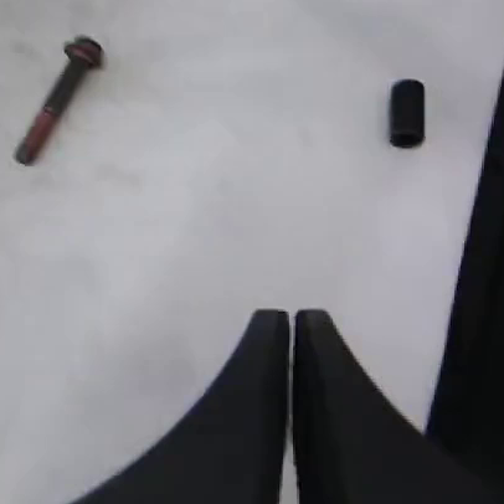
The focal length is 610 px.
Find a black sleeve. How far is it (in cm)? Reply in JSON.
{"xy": [406, 112], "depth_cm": 31.2}
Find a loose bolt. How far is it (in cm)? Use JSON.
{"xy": [57, 103], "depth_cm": 30.5}
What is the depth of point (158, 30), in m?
0.340
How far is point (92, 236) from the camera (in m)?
0.283
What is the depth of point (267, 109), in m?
0.322
